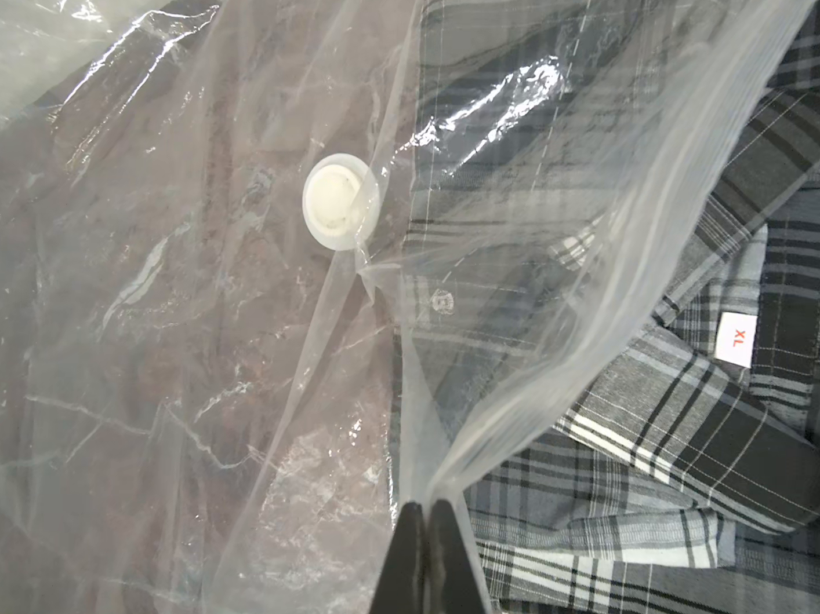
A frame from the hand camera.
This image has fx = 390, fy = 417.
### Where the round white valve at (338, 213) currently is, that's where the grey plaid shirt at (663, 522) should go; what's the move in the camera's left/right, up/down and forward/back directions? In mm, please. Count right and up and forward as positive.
[-156, +139, +77]

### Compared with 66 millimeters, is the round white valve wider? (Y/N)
N

